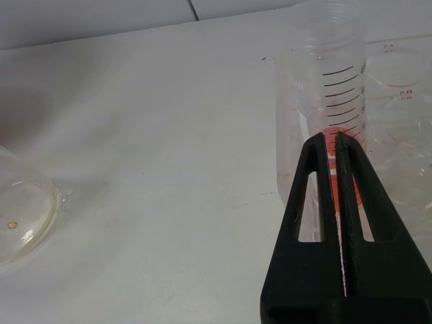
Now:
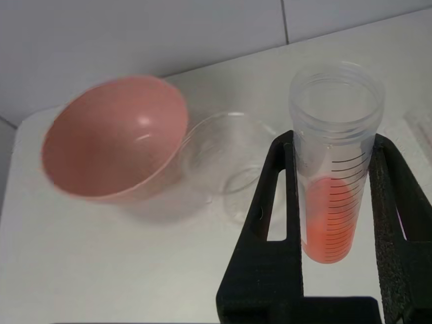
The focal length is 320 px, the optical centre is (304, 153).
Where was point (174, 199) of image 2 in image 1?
out of view
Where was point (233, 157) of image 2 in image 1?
[32, 157]
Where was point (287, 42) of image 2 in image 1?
[196, 18]
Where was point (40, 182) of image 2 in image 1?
out of view
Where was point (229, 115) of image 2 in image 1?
[69, 99]
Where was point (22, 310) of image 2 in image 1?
out of view
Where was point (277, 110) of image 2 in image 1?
[130, 102]
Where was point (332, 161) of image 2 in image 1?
moved
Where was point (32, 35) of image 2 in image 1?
out of view
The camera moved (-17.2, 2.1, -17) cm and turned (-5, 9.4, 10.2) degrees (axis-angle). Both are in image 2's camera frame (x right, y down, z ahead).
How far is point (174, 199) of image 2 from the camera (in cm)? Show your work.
In image 1: out of view, so can't triangulate
Estimated depth ~ 37.0 cm
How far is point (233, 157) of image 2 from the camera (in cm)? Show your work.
In image 1: (32, 157)
Lens distortion: small
With the camera's turn undone = (32, 157) rotated by (5, -9.4, -10.2) degrees = (-69, 189)
Disparity in x = -69 - 233 = -302 px
Pixels from centre = -69 - 304 = -373 px
Depth = (focal length * move right - pixels from centre * move ahead) / disparity = (320 * (-17.2) - (-373) * (-17)) / (-302) = (-5504 - 6341) / (-302) = -11845 / (-302) = 39.2 cm
